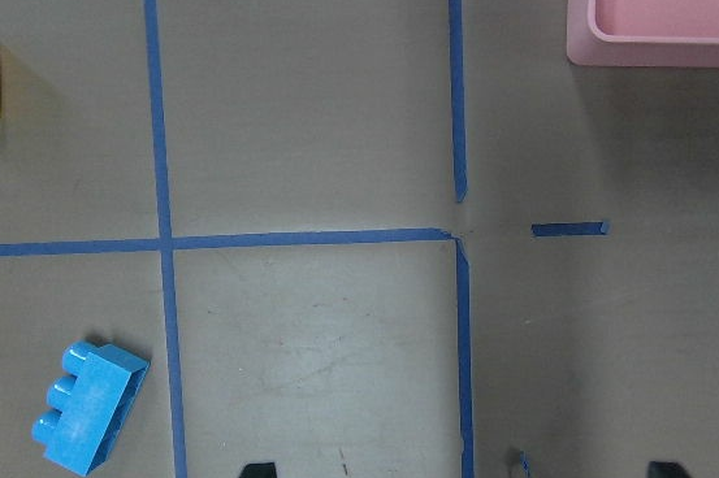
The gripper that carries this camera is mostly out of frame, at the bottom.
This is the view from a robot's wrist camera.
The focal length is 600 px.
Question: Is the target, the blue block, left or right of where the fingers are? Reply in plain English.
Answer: Should be left.

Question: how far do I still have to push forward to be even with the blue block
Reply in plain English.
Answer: Roughly 11.8 inches.

